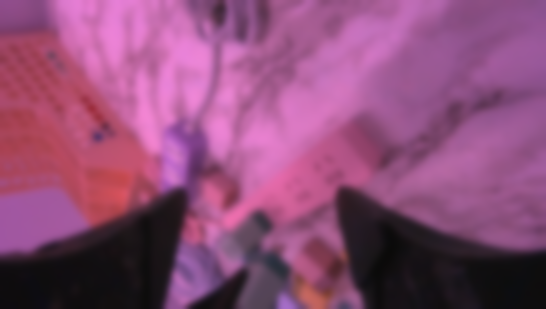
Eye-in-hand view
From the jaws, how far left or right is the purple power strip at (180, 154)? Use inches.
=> left: 4.3 inches
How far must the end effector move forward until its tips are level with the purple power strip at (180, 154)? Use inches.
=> about 5.6 inches
